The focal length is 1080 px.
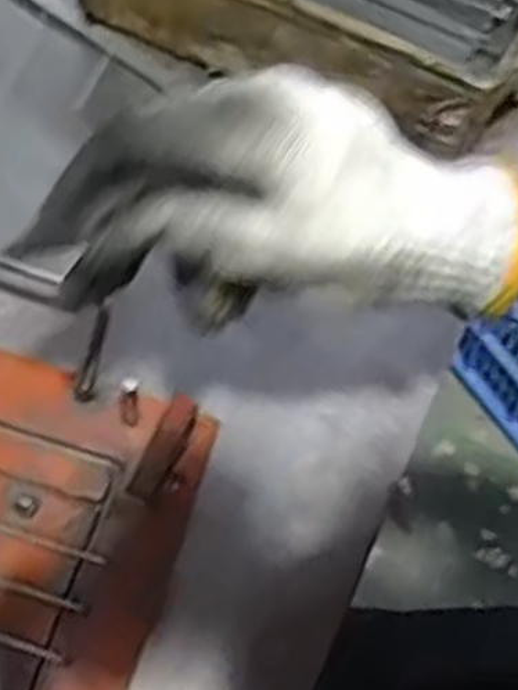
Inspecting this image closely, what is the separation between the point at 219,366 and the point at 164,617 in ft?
0.366

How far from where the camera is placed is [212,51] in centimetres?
55.3

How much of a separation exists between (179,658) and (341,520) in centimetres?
8.8

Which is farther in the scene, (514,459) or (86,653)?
(514,459)

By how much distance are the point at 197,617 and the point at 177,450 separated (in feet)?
0.219

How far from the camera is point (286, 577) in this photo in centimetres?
45.3

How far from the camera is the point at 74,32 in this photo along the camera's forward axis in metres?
0.569

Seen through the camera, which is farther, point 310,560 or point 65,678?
point 310,560

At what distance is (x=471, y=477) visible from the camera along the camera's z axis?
120.3 cm

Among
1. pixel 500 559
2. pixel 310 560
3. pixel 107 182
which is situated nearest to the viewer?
pixel 107 182

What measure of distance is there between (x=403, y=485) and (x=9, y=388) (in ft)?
2.598

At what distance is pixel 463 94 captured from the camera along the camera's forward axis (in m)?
0.477

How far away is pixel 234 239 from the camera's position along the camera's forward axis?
1.061ft

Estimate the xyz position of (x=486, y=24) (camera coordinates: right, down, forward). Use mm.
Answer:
(123, -173, 579)

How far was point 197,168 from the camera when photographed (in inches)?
12.33

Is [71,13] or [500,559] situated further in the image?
[500,559]

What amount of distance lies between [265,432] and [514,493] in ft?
2.540

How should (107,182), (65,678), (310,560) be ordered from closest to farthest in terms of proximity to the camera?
(107,182)
(65,678)
(310,560)

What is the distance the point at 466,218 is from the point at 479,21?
11.06 inches

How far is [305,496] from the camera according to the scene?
0.463m

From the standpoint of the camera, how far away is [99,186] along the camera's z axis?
307mm

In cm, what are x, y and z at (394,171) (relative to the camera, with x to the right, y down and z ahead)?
(4.2, -5.4, 33.5)

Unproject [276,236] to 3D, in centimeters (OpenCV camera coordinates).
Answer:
(0.5, -3.3, 32.2)
